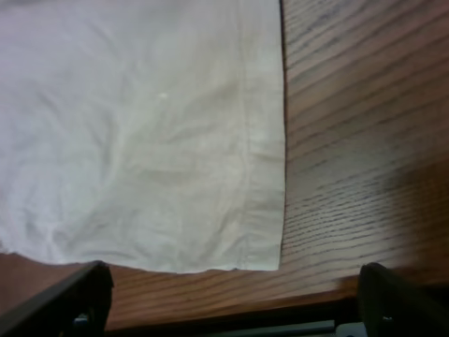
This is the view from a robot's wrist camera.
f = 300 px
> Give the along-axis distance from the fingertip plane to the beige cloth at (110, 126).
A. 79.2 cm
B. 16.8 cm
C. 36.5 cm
B.
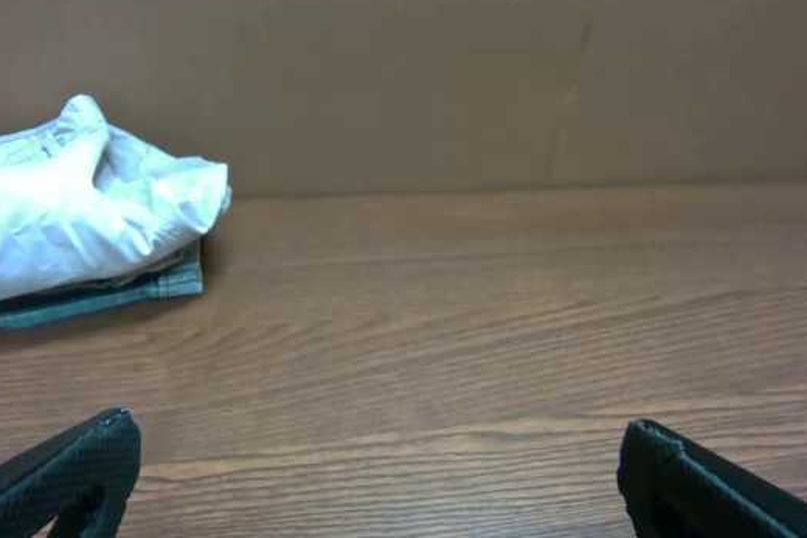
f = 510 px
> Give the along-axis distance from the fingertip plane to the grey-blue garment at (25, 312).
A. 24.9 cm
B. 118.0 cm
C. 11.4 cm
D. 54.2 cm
A.
